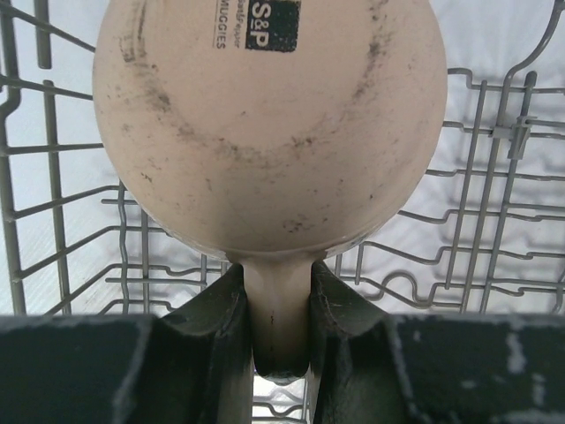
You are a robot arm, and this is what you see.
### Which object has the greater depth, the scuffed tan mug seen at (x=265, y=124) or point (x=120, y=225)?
Checking the scuffed tan mug seen at (x=265, y=124) against point (x=120, y=225), the farther from the camera turns out to be point (x=120, y=225).

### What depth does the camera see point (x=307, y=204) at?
The picture puts point (x=307, y=204) at a depth of 7.5cm.

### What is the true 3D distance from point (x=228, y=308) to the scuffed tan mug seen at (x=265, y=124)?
Going straight from point (x=228, y=308) to the scuffed tan mug seen at (x=265, y=124) covers 4.6cm.

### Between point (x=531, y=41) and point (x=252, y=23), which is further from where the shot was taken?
Depth comparison of point (x=252, y=23) and point (x=531, y=41): the farther is point (x=531, y=41).

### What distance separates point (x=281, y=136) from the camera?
The camera is separated from point (x=281, y=136) by 6.9cm.

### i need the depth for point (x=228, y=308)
From the look of it, point (x=228, y=308) is 8.6cm from the camera.

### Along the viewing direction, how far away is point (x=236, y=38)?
Seen from the camera, point (x=236, y=38) lies at a depth of 6.9cm.

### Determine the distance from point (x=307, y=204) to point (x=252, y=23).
Measured in 3D, the distance from point (x=307, y=204) to point (x=252, y=23) is 3.8cm.

